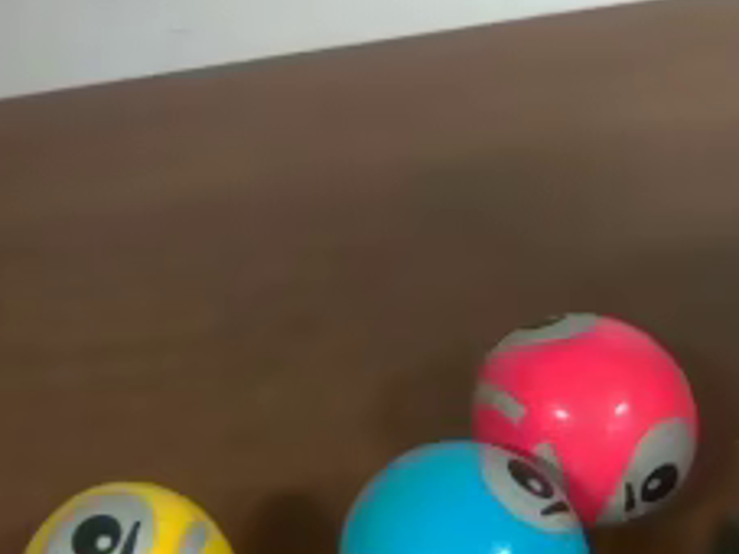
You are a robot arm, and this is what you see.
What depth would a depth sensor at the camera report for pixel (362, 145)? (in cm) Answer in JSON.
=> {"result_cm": 52.0}
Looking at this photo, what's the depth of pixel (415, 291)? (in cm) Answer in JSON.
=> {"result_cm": 41.6}
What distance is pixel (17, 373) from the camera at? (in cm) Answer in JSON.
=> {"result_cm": 39.2}
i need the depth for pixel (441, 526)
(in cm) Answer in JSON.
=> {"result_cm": 24.8}
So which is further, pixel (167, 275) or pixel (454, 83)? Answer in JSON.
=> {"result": "pixel (454, 83)"}
